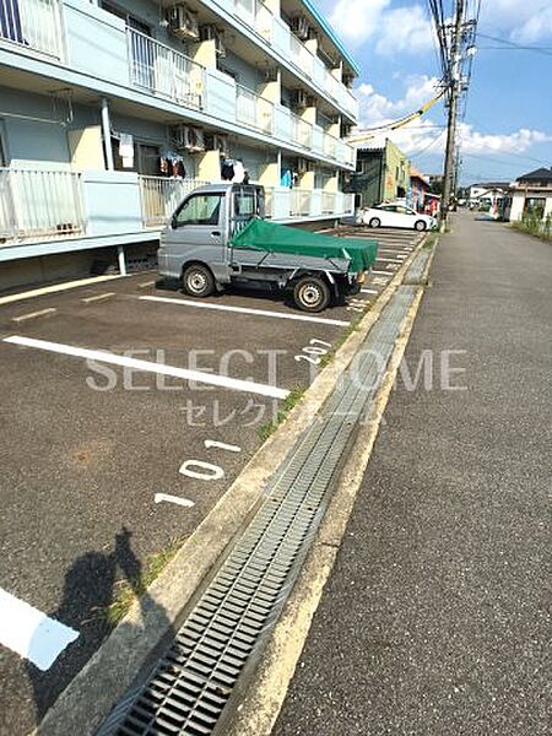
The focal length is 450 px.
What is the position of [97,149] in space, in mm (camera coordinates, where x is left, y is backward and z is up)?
(3494, -8859, 4286)

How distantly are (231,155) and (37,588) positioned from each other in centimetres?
1548

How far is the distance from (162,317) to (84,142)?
4.61 meters

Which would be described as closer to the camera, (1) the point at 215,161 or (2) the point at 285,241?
(2) the point at 285,241

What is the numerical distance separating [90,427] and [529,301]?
8.68 m

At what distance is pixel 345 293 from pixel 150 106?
6.01 meters

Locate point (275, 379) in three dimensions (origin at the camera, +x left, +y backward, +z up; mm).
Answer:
(6, -4762, -123)

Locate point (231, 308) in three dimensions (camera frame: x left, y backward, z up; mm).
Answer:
(747, -7551, 993)

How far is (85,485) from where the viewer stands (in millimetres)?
2947

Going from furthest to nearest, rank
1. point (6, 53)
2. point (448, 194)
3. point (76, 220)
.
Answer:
point (448, 194) → point (76, 220) → point (6, 53)

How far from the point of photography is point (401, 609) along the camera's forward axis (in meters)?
2.10

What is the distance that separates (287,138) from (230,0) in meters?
5.25

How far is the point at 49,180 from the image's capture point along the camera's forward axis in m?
7.59

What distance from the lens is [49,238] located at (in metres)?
7.70

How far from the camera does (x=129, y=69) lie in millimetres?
8805

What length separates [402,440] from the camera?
11.8 feet

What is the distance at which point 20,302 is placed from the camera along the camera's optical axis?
24.9 feet

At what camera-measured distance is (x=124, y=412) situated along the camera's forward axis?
3932 mm

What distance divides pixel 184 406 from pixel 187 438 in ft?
1.94

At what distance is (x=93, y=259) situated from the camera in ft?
32.7

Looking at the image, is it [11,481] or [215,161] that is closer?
[11,481]

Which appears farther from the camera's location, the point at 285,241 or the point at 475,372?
the point at 285,241

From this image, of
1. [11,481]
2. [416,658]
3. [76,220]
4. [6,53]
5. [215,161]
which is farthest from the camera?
[215,161]
